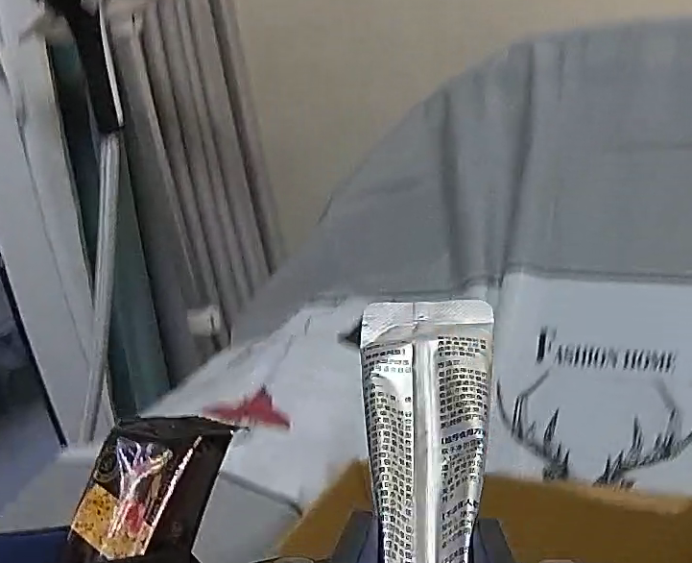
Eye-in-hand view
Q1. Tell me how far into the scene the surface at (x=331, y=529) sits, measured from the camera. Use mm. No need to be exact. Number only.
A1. 502

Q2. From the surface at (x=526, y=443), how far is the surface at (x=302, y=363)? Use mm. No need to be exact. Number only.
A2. 209

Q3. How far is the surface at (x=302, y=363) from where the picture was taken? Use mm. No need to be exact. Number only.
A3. 639

